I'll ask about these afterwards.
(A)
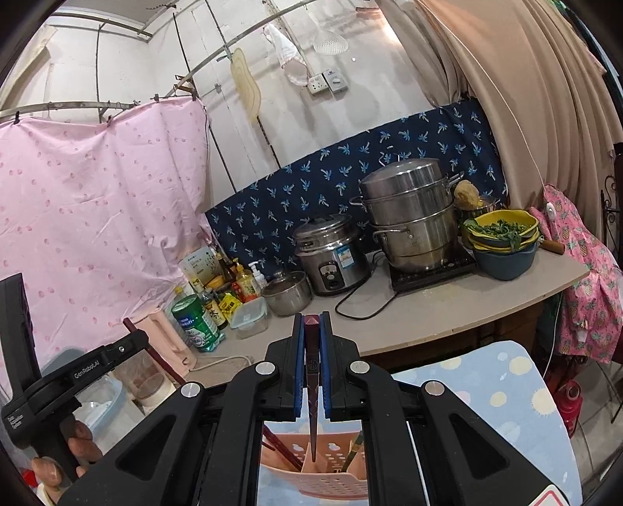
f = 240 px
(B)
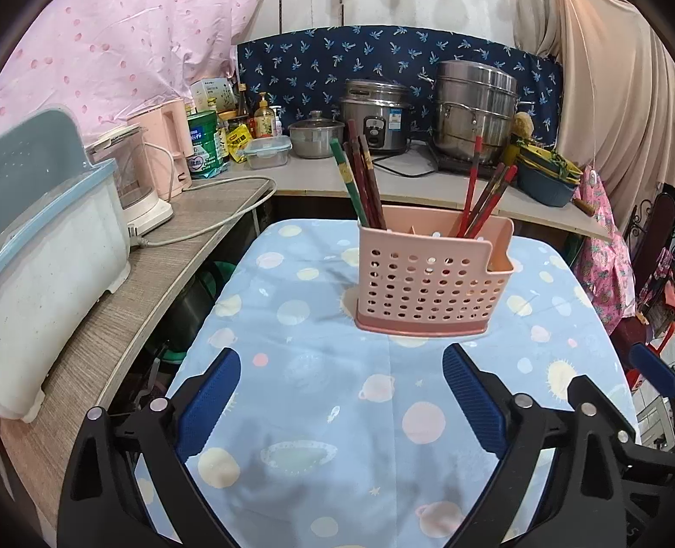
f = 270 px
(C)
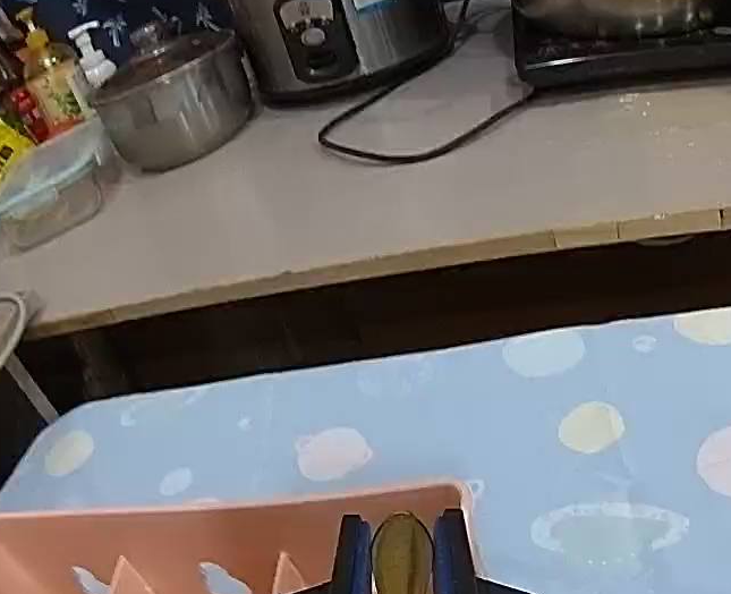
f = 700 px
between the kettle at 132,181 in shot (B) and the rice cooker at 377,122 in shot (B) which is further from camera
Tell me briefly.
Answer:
the rice cooker
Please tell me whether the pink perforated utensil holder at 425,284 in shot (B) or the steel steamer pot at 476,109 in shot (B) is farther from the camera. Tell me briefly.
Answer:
That would be the steel steamer pot.
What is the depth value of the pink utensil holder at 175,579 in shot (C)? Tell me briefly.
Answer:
22 cm.
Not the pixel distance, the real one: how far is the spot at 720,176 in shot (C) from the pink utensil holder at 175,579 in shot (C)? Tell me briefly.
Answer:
Roughly 43 cm in a straight line.
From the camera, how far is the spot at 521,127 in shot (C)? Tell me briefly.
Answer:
Around 59 cm.
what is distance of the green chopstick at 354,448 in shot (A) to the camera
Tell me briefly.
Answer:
Roughly 19 cm from the viewpoint.
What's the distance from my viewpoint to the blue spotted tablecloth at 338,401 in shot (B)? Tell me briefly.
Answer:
Looks like 26 cm.
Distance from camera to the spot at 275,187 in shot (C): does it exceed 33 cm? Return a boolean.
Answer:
True
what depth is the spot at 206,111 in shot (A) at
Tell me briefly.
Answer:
Depth: 110 cm.
